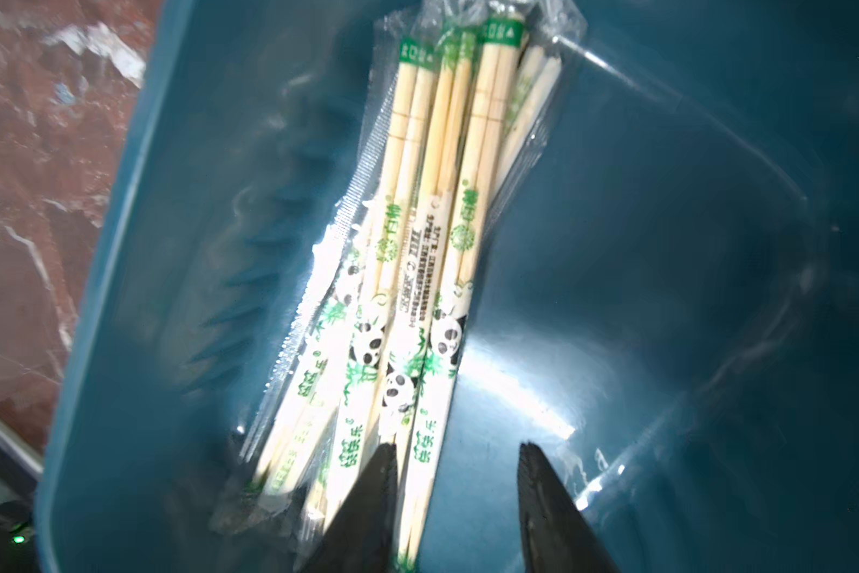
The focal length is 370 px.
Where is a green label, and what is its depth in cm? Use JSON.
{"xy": [504, 32], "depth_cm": 9.7}
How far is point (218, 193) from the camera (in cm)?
9.2
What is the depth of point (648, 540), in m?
0.109
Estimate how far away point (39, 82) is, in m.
0.162
